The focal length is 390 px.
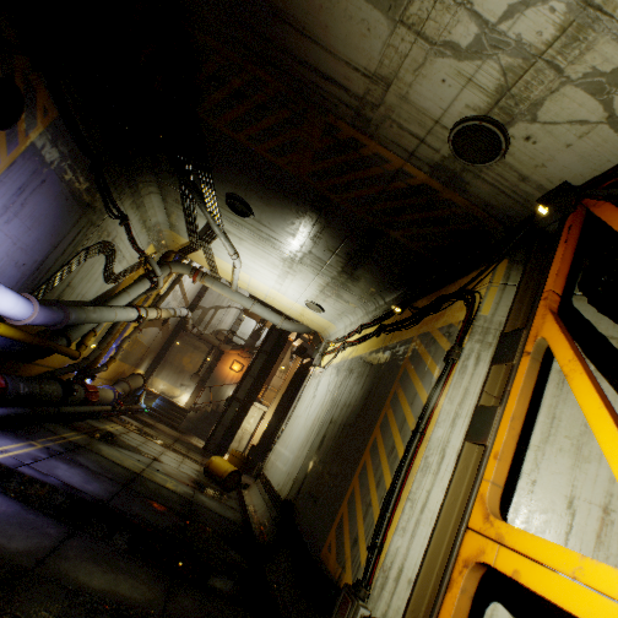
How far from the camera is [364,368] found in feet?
33.3

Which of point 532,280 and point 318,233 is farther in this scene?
point 318,233

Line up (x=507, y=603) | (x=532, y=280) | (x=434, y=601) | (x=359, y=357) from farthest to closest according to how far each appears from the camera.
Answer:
(x=359, y=357) > (x=532, y=280) > (x=507, y=603) > (x=434, y=601)

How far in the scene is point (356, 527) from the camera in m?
6.13

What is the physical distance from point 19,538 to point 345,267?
8630mm

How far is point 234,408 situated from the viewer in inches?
851

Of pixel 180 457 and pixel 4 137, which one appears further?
pixel 180 457

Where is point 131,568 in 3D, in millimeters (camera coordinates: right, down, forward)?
(-2368, 3478, 5333)

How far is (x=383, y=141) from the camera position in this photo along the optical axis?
6.39 meters

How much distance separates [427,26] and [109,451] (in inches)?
453

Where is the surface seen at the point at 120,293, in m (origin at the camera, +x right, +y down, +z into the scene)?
(-6.60, -0.54, 14.01)

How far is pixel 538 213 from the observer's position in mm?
5684

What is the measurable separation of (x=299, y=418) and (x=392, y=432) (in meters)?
7.96

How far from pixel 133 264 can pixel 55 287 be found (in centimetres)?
422

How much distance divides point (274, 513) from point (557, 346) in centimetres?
920

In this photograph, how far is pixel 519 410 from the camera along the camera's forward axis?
432 cm

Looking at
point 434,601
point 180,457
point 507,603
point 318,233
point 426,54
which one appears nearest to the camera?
point 434,601

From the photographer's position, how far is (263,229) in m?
11.4

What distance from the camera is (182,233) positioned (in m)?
15.0

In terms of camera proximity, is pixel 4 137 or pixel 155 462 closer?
pixel 4 137

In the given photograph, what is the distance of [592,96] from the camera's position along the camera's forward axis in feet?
14.2

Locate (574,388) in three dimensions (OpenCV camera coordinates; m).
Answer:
(2.54, 0.76, 3.68)

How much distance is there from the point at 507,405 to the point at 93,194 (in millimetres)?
10324
